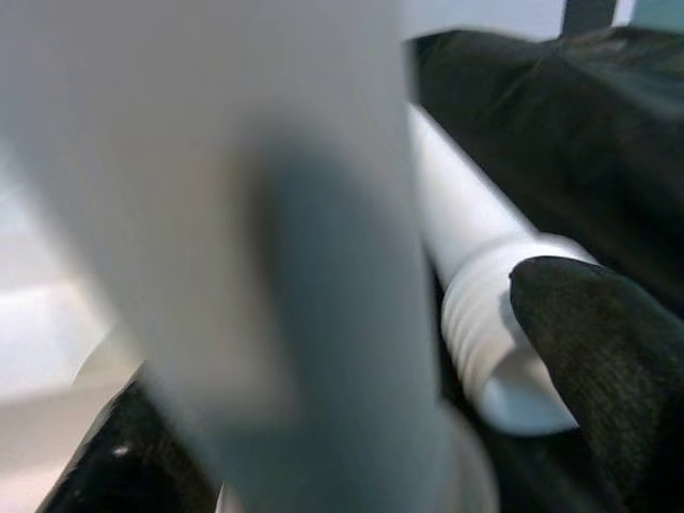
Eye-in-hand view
the leg at <268, 214>/the spot at pixel <103, 449> farther from lens: leg at <268, 214>
measured depth of the spot at pixel <652, 461> (meters): 0.06
the spot at pixel <516, 285> ↔ the spot at pixel <579, 357> distance (meters): 0.02
